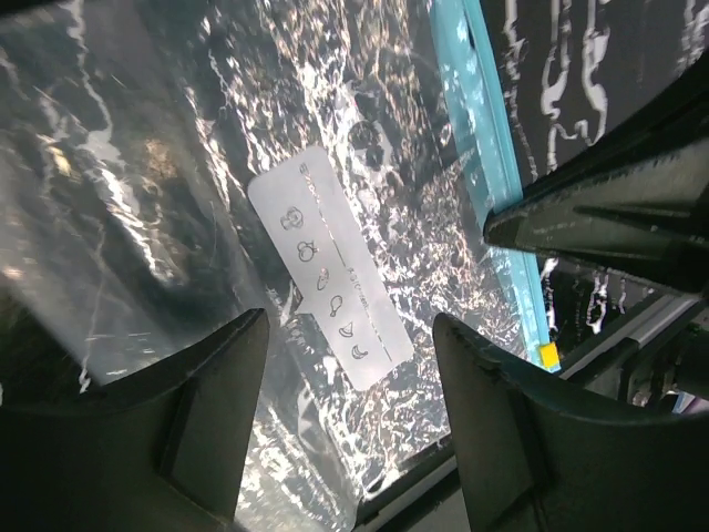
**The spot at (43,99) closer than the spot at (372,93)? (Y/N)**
Y

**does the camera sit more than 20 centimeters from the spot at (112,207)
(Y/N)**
N

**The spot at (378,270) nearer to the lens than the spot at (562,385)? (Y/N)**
N

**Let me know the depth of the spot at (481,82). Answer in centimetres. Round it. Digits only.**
18

